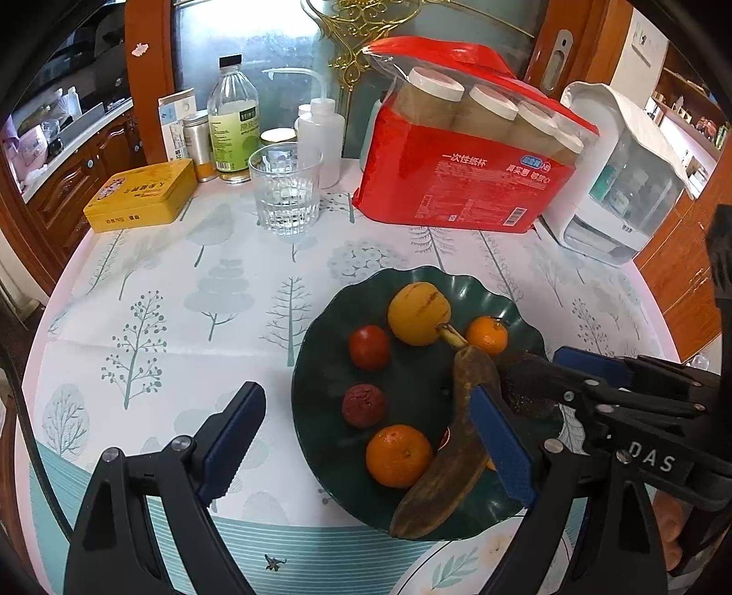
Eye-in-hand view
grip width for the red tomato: 1.3 in
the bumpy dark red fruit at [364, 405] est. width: 1.2 in
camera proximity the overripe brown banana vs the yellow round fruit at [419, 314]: The overripe brown banana
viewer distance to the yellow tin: 10.2 in
